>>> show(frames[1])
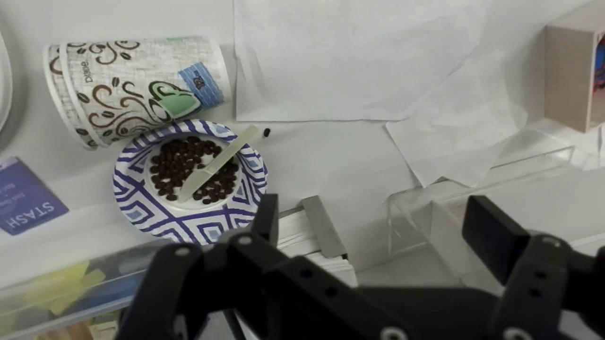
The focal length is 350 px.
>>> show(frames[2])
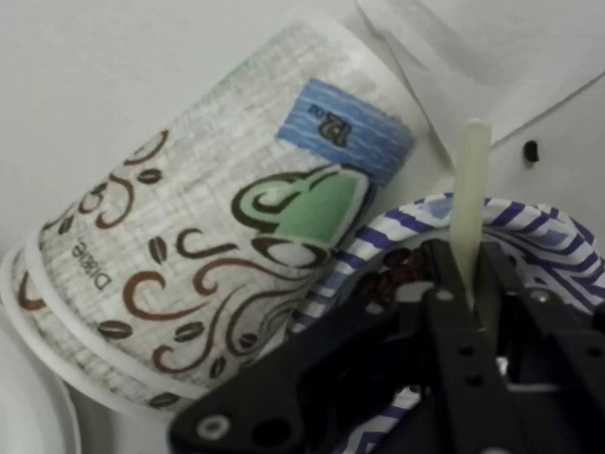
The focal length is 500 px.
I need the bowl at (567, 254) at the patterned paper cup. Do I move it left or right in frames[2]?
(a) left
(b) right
(a)
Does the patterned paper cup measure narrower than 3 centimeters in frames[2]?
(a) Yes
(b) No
(b)
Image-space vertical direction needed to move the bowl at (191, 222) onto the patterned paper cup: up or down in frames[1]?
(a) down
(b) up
(b)
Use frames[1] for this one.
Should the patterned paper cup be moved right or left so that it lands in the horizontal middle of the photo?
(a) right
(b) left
(a)
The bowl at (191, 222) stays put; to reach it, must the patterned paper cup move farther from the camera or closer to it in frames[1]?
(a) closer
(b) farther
(b)
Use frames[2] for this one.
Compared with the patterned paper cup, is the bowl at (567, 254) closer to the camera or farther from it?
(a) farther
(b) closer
(a)
